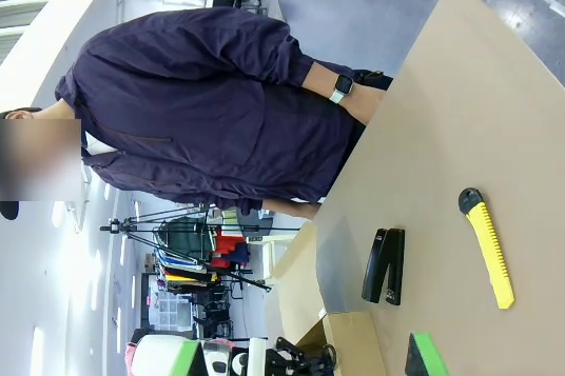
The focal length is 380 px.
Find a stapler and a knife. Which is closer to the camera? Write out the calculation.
Stapler: pixel (383, 265), depth ≈ 55.8 cm
Knife: pixel (486, 246), depth ≈ 39.4 cm
Compare the depths: 39.4 < 55.8
Answer: knife
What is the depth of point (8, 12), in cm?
274.6
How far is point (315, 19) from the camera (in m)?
3.004
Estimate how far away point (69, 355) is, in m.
3.753
